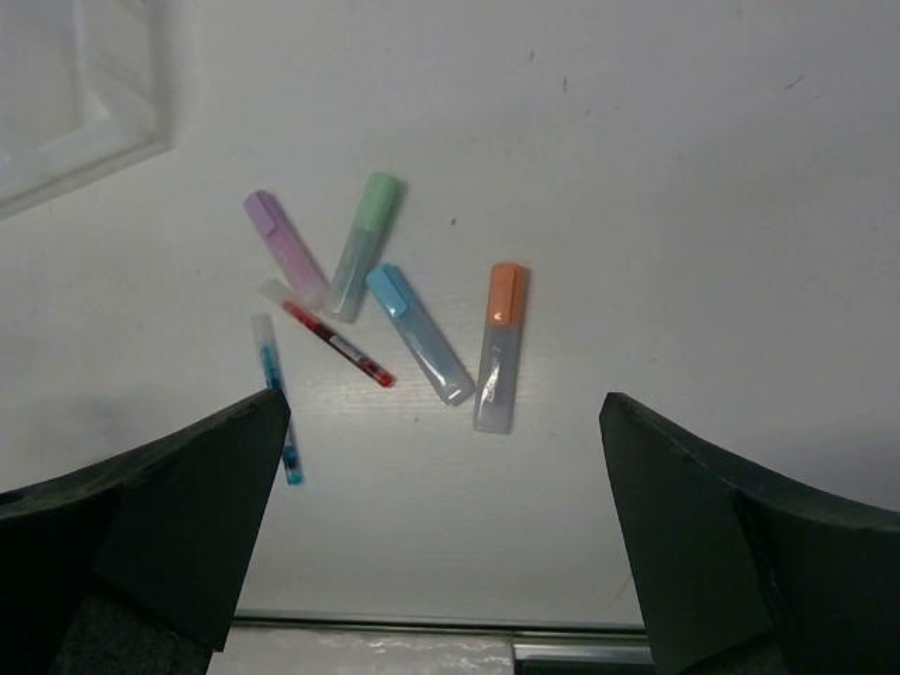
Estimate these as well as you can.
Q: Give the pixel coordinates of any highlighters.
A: (425,339)
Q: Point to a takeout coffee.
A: I don't see any takeout coffee in this image.
